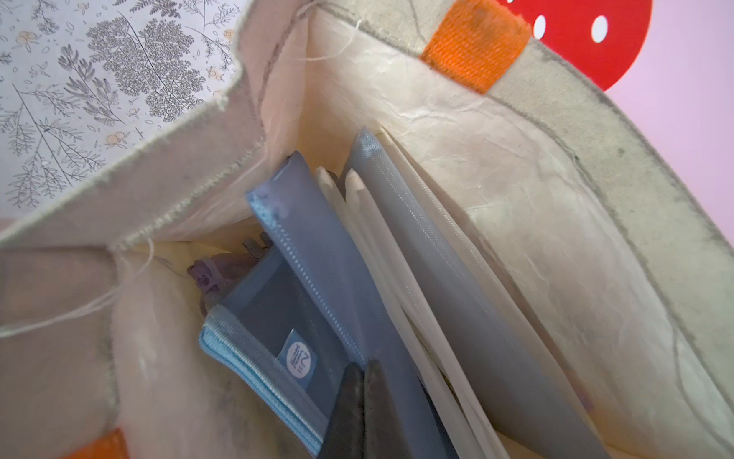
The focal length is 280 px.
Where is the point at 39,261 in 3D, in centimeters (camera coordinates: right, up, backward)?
(-7.9, -0.7, -6.6)

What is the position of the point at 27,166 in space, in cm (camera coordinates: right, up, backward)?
(-31.5, 5.4, -25.2)

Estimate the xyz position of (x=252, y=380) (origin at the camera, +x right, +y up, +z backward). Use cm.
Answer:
(-4.2, -5.0, -10.2)

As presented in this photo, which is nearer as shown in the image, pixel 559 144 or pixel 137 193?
pixel 137 193

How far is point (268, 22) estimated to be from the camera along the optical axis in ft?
0.311

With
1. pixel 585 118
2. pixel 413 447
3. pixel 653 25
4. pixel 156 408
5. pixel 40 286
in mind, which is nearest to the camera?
pixel 40 286

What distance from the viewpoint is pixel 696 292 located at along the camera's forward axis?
0.434ft

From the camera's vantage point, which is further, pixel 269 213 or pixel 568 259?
pixel 568 259

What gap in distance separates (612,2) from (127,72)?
0.453 metres

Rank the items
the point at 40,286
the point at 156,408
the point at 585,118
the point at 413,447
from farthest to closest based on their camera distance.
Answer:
the point at 585,118 → the point at 413,447 → the point at 156,408 → the point at 40,286

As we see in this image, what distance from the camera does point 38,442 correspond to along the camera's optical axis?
0.069 m

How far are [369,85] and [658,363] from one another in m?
0.195

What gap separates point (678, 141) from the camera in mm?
193

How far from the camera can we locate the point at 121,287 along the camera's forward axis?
0.086 meters

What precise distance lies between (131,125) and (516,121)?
1.192ft

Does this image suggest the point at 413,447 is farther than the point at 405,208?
No

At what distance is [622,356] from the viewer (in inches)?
6.20

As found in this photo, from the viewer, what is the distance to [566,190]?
0.525 ft

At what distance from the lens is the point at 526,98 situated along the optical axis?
0.464 feet

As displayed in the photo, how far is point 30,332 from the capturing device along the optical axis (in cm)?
6.8

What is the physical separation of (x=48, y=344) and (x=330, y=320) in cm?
7.6

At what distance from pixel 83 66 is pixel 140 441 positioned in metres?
0.389

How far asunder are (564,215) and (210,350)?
0.612ft
